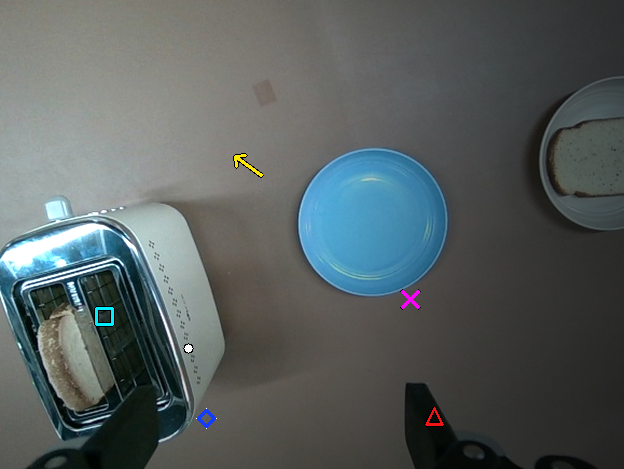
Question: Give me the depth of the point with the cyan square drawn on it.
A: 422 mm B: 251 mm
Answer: A

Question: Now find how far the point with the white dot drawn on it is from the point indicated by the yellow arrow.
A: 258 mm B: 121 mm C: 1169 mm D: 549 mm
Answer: A

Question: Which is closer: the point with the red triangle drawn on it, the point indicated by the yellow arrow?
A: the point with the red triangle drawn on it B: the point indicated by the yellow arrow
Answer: A

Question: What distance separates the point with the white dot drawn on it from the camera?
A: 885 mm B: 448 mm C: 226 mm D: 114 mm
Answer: B

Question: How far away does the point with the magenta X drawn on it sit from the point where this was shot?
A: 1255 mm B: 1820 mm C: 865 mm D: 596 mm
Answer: D

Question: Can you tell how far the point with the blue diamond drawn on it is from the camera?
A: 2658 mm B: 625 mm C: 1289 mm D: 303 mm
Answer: B

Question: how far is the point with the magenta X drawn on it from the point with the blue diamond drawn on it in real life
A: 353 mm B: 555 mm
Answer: A

